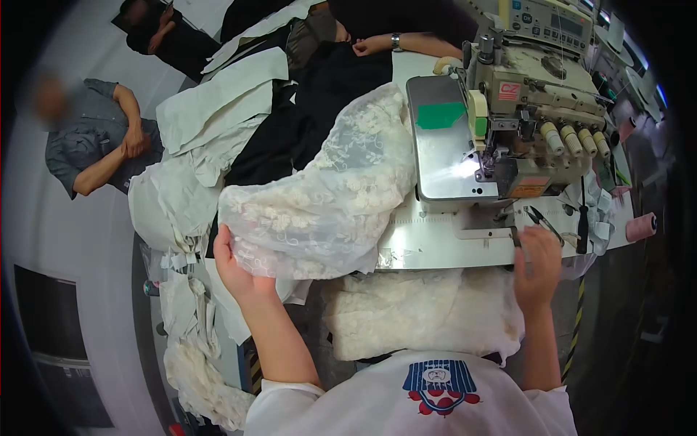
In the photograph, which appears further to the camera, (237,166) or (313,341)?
(313,341)

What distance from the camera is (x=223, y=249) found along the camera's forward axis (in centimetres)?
24.4

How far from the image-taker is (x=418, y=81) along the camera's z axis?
0.304 metres

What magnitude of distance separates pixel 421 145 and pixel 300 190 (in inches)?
6.90

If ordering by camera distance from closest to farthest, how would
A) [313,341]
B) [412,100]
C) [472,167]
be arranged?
[472,167] → [412,100] → [313,341]

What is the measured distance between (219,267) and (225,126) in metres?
0.429

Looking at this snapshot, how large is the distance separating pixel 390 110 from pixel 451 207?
201mm

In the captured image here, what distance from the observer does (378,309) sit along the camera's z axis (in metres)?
0.410

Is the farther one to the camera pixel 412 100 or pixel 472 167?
pixel 412 100

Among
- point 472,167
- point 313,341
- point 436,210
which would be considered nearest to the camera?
point 472,167

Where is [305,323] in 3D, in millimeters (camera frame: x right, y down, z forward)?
(-212, 606, 1152)

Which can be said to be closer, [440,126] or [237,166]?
[440,126]

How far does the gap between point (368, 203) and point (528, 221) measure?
288mm

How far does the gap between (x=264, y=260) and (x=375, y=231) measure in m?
0.160

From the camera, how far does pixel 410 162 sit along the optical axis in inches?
12.56

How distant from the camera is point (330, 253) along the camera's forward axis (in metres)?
0.285

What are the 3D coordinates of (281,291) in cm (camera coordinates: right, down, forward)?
(-12.0, 14.8, 41.5)

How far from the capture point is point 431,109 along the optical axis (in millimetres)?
288

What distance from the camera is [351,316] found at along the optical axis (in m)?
0.417

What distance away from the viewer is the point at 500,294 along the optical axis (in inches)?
13.93

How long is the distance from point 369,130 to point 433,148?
0.392ft

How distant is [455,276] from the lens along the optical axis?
393 millimetres

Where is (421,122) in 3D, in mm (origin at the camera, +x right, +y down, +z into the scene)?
(115, -138, 289)
